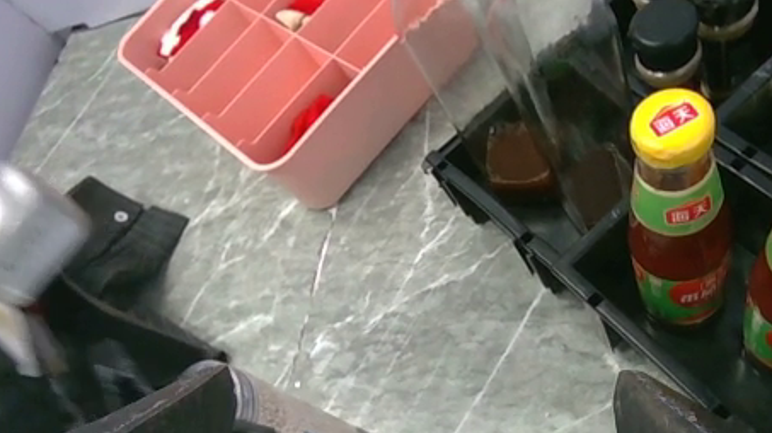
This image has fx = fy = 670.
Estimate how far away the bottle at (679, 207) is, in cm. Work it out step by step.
Actual size ≈ 4.5 cm
Opposite edges: (631, 207), (726, 207)
Size in the image = 726 - 631 = 95 px
Distance = focal length * actual size / size in the image = 670 * 4.5 / 95 = 31.7 cm
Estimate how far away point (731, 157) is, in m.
0.38
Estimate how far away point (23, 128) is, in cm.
89.3
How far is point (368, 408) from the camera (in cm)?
49.7
